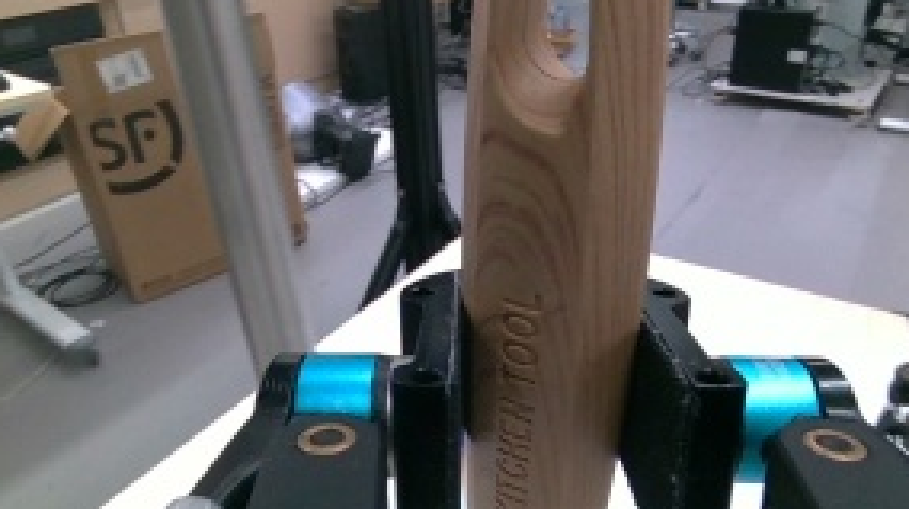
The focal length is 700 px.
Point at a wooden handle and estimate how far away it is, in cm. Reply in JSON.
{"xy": [561, 132], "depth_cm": 7.8}
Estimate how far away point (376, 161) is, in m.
2.61
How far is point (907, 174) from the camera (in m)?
2.45
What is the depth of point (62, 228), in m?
2.27
